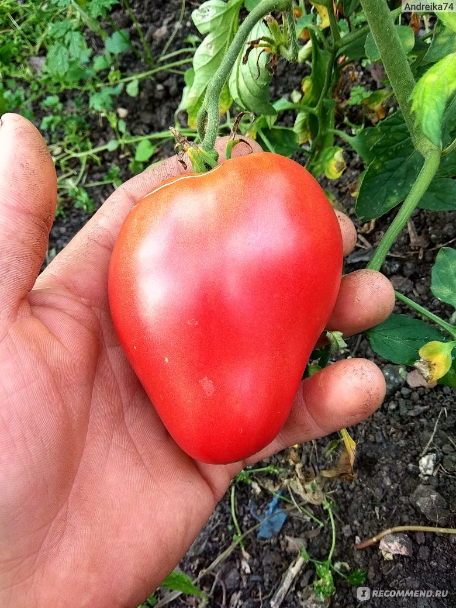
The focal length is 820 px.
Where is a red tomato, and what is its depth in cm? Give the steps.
Location: (225, 299)
Endpoints: (199, 459), (249, 155)
Apparent size = sqrt((249 - 199)**2 + (459 - 155)**2) = 308 px
Physical size ~ 11.8 cm
Distance = focal length * physical size / apparent size = 820 * 11.8 / 308 = 31.4 cm
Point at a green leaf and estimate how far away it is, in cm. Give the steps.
Location: (388, 170)
Endpoints: (372, 218), (401, 114)
Apparent size = sqrt((401 - 372)**2 + (218 - 114)**2) = 108 px
Physical size ~ 5.0 cm
Distance = focal length * physical size / apparent size = 820 * 5.0 / 108 = 38.0 cm
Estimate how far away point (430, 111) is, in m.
0.302
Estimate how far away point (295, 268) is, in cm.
31.1
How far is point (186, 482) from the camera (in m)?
0.367
